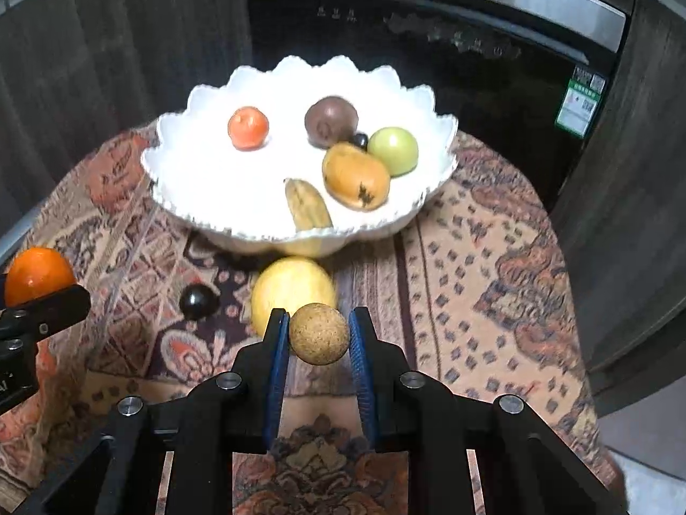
Q: Which side of the frame, right or left, is free of the patterned cloth seen at (484, 268)?
A: left
Q: Suppose the dark round fruit seen at (198, 301) and the brown round fruit seen at (330, 120) switched positions. On which side of the brown round fruit seen at (330, 120) would the dark round fruit seen at (198, 301) then be, right or left?
A: right
Q: Should the photographer's focus distance for the yellow fruit seen at (293, 284) be set farther or nearer compared with that for the small orange fruit seen at (248, 127)?
A: nearer
